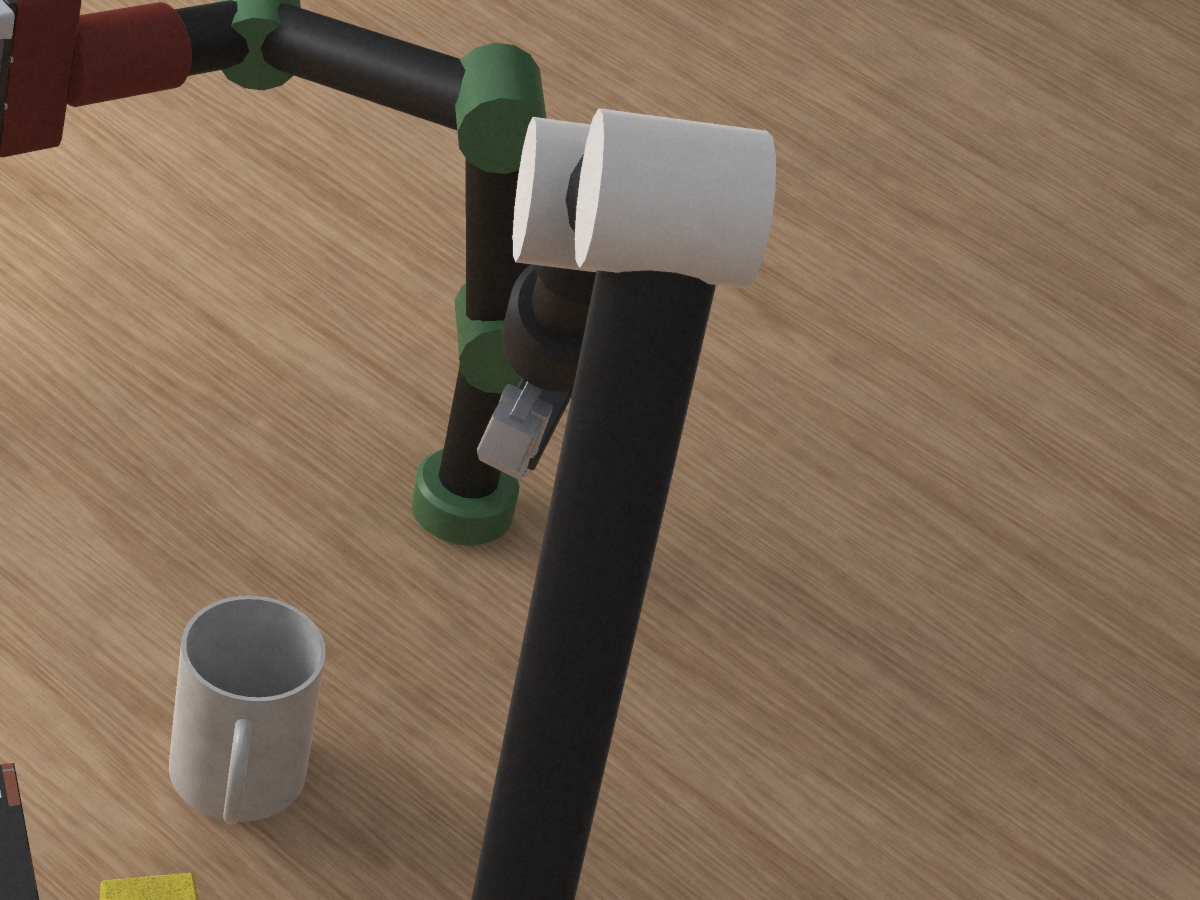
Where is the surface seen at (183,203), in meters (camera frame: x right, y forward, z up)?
(-0.338, 1.966, 0.200)

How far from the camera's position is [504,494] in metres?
1.73

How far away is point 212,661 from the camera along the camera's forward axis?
152.3cm

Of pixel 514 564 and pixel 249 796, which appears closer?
pixel 249 796

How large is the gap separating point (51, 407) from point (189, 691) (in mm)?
382

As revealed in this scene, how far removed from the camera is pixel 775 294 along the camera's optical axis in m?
2.02

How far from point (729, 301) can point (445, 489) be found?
1.275ft

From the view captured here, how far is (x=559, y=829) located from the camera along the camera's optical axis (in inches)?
47.85

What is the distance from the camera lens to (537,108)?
1.49m

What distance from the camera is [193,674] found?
1443 mm

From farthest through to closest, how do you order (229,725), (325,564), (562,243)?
(325,564), (229,725), (562,243)

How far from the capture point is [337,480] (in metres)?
1.76

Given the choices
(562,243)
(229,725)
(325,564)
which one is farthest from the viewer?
(325,564)

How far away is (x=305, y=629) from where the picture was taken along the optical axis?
4.911 feet

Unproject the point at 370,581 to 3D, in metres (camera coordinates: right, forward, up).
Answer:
(-0.160, 1.687, -0.092)

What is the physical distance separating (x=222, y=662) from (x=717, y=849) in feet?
1.12

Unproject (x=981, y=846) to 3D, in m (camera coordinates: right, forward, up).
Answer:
(0.254, 1.609, -0.264)

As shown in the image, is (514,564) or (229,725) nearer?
(229,725)

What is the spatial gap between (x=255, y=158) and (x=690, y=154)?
1.06m

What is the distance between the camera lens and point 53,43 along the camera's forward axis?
1.50m

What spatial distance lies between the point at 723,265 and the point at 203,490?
30.31 inches

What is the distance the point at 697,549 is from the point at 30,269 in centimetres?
56.2
